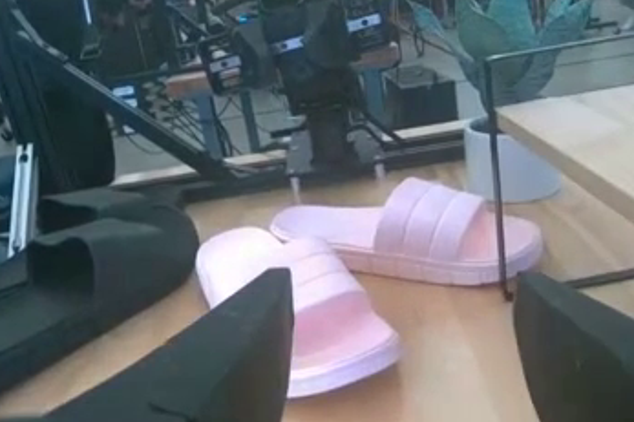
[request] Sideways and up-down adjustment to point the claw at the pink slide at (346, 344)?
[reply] 0.02 m left, 0.16 m down
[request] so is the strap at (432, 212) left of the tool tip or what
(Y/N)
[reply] N
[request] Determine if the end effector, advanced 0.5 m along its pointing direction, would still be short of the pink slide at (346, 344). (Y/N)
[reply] N
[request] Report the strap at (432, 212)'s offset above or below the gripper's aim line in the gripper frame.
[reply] 0.12 m down
